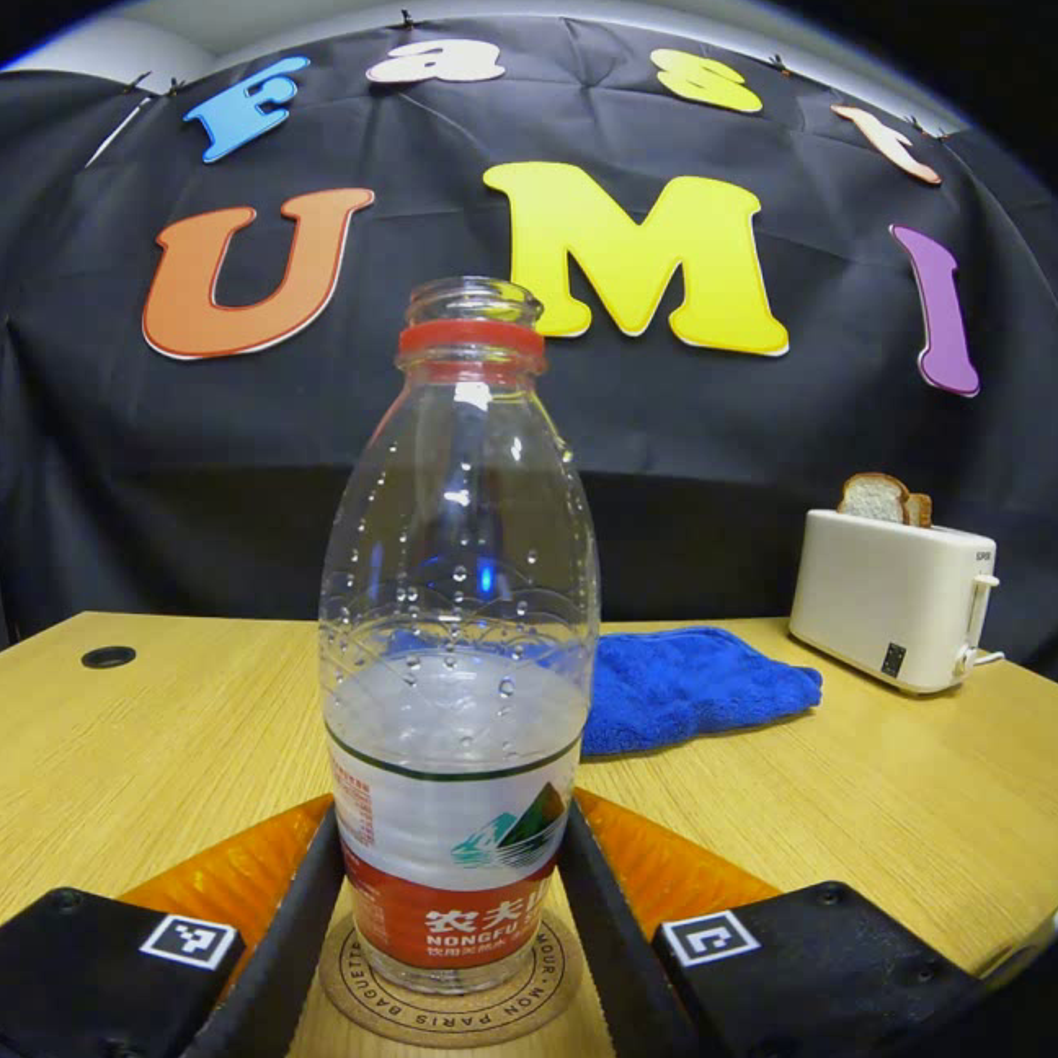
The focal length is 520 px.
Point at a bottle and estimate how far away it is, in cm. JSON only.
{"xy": [459, 593], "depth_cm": 9.1}
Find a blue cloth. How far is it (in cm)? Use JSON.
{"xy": [684, 683], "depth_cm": 30.3}
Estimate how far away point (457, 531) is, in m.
0.091
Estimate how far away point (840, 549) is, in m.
0.389
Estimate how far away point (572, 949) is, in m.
0.133
